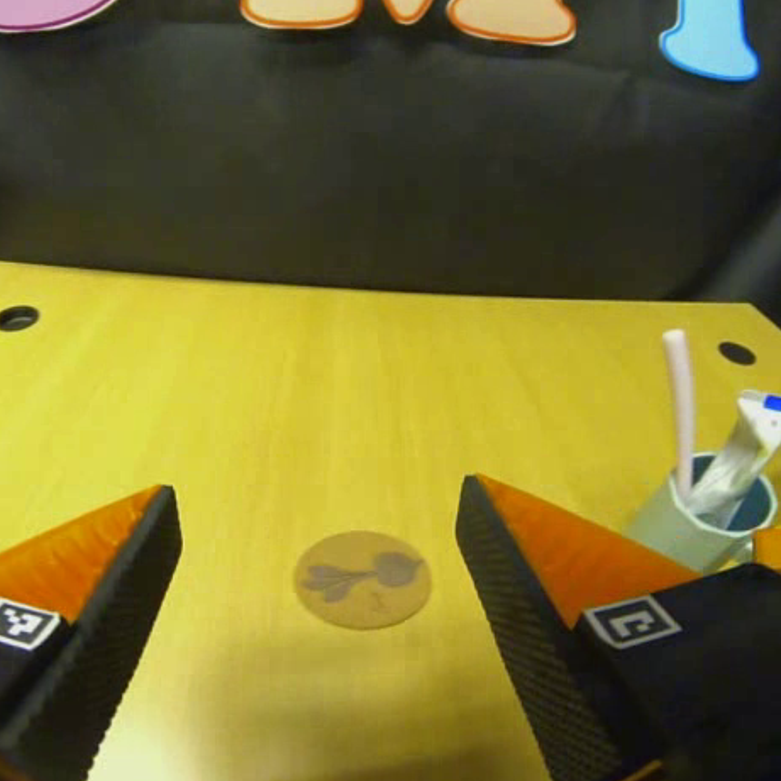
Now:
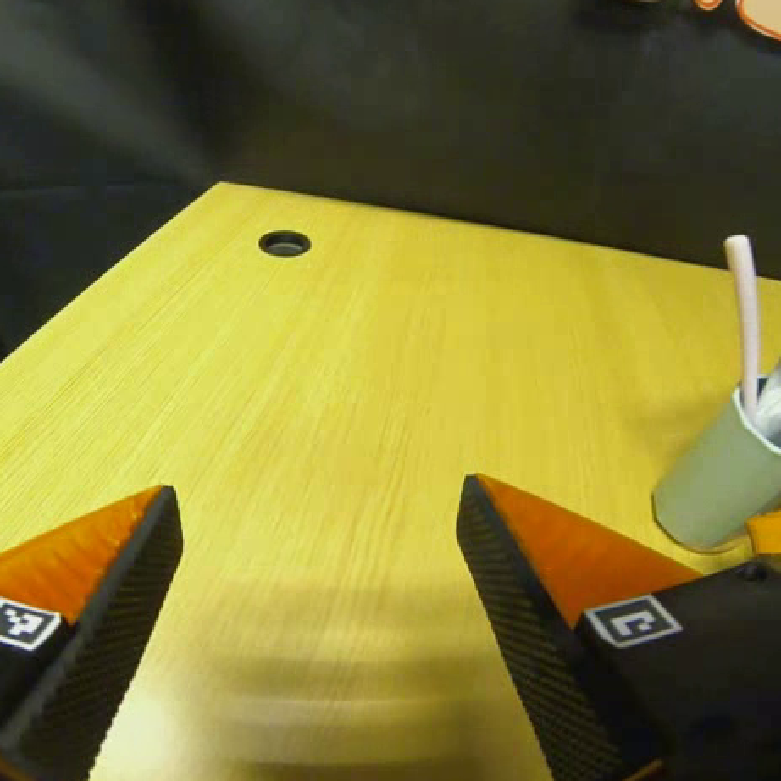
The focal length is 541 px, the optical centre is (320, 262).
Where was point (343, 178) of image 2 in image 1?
[85, 248]
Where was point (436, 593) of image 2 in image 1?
hidden
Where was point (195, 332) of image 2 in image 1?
out of view
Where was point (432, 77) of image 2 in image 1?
[132, 142]
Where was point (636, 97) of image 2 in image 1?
[343, 132]
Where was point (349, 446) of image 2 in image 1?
[6, 504]
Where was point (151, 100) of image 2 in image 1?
out of view
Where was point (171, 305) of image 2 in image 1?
out of view
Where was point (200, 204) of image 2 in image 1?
out of view
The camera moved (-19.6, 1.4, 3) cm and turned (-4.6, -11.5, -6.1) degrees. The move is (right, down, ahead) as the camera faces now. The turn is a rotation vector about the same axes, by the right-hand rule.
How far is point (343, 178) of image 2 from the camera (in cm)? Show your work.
Match in image 1: (85, 248)
Lens distortion: too large to triangulate
Depth by eye ≈ 64.6 cm
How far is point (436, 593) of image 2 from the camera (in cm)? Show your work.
Match in image 1: hidden, so can't triangulate
Depth by eye ≈ 23.5 cm
